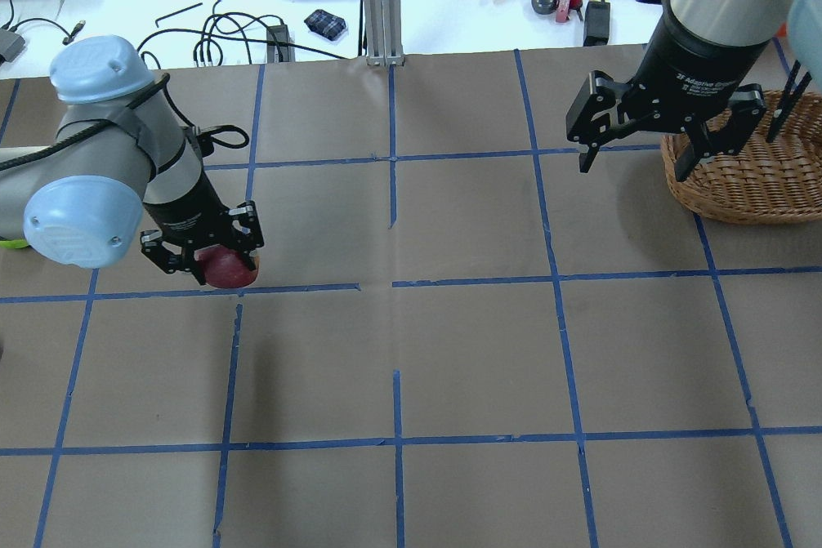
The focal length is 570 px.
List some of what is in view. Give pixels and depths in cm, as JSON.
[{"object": "aluminium frame post", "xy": [384, 33], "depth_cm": 99.9}]
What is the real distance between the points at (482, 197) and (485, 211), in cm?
2.7
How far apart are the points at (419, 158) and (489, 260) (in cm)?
22.5
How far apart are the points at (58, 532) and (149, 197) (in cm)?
50.1
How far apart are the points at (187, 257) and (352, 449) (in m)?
0.336
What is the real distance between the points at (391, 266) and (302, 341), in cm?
18.2
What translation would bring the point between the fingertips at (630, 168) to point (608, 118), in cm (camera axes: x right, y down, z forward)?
-4.2, -3.3, -5.2
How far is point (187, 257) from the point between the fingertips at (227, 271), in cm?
7.7
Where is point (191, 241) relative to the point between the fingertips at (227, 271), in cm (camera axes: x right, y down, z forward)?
-1.6, -3.1, -9.4
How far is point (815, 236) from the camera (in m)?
0.876
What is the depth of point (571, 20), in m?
1.200
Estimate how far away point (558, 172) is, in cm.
95.0
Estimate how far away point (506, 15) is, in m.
1.216
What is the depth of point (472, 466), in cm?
76.6
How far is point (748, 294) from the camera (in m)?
0.844
